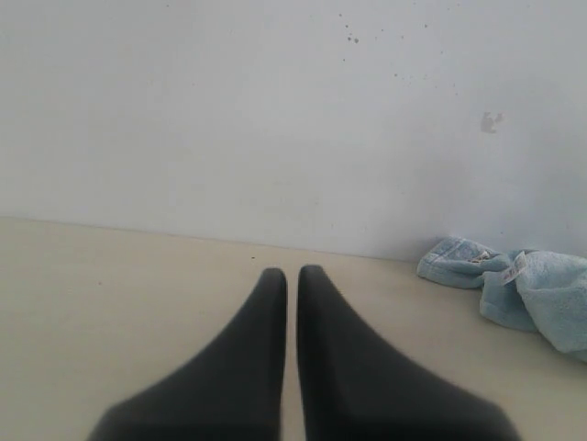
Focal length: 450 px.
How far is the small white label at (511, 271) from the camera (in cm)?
57.7
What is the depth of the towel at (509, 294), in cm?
57.7
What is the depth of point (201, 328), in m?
0.505
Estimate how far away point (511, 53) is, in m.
0.637
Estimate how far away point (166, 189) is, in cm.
70.1
